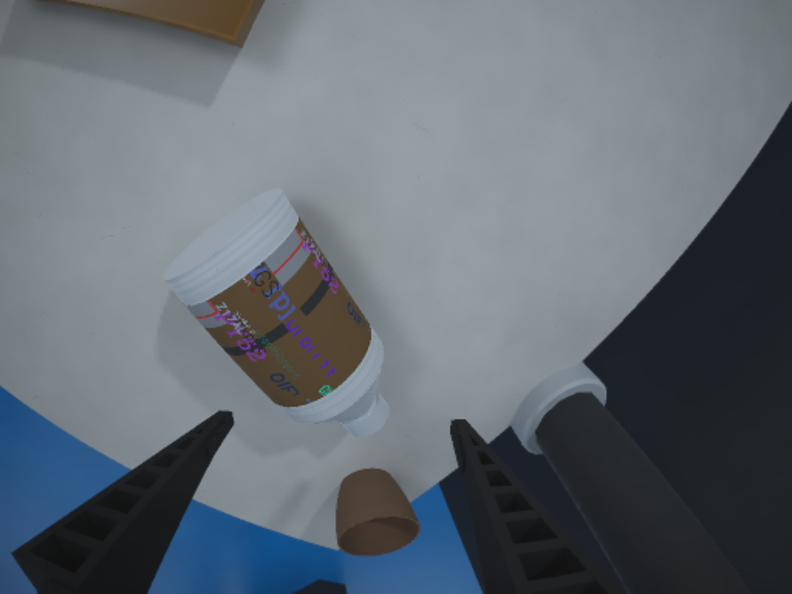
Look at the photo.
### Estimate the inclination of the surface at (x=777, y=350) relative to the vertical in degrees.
0 degrees.

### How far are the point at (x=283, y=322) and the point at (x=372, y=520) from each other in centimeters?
24.7 centimetres.

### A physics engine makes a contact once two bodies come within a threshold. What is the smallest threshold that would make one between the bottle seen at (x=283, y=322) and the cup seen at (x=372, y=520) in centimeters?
8.0 centimetres.

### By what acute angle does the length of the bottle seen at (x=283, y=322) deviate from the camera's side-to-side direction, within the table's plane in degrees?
63 degrees.

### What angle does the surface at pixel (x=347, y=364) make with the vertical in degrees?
56 degrees.

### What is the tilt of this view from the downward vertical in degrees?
31 degrees.

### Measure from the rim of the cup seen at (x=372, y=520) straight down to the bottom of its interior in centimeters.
5.3 centimetres.

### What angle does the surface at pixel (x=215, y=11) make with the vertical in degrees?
90 degrees.

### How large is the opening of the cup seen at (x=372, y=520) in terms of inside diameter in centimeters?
6.4 centimetres.

